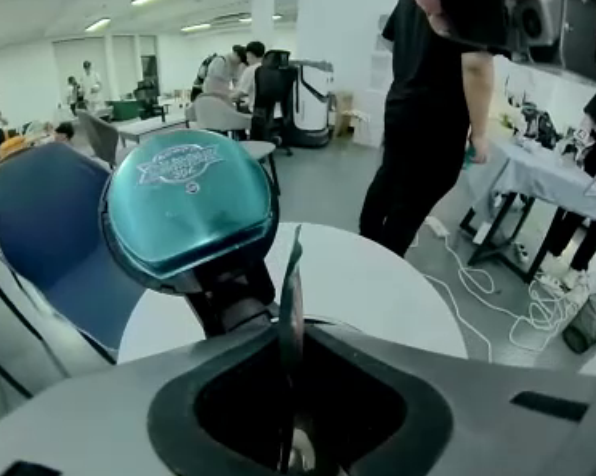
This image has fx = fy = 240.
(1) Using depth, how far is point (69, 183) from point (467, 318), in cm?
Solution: 198.2 cm.
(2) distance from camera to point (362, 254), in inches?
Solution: 19.7 in.
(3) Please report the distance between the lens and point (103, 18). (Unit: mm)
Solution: 3024 mm.
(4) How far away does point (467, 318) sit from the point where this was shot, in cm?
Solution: 126.8 cm.
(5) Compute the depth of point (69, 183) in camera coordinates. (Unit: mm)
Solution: 600 mm.
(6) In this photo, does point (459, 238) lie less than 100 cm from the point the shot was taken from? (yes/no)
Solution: No.
